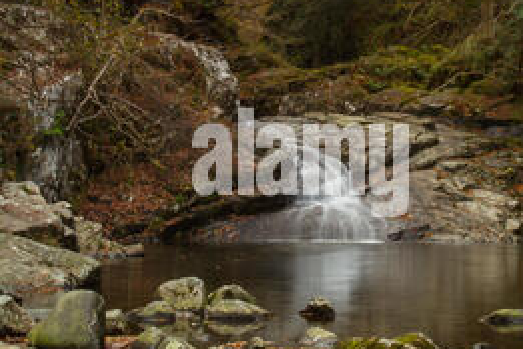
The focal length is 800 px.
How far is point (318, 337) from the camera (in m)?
7.561
